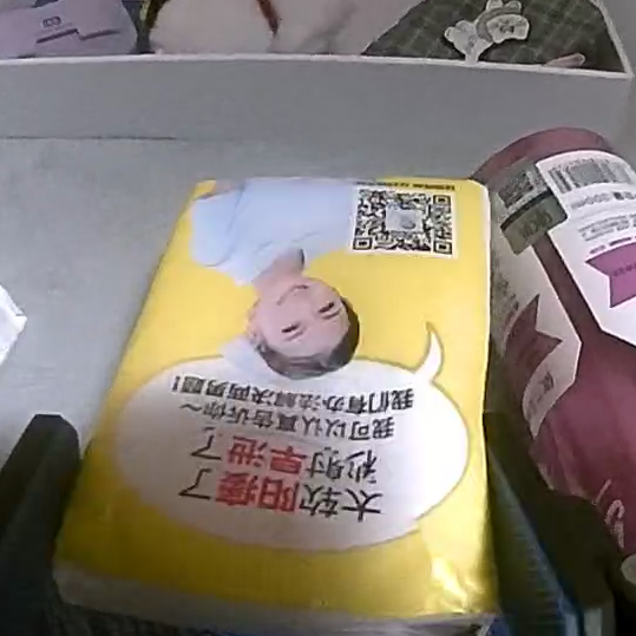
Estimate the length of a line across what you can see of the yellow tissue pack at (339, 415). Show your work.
True size ≈ 6.2 cm
Opposite edges: (99, 417), (483, 414)
Apparent size = √((483 - 99)² + (417 - 414)²) = 384 px
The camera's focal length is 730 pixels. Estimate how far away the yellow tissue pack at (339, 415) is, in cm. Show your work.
Depth = focal length · true size / apparent size = 730 · 6.2 / 384 = 11.8 cm
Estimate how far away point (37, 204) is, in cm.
24.9
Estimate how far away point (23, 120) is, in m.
0.274
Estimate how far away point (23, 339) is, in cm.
20.3
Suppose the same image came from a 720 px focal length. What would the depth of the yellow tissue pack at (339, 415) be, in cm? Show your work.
Depth = focal length · true size / apparent size = 720 · 6.2 / 384 = 11.6 cm
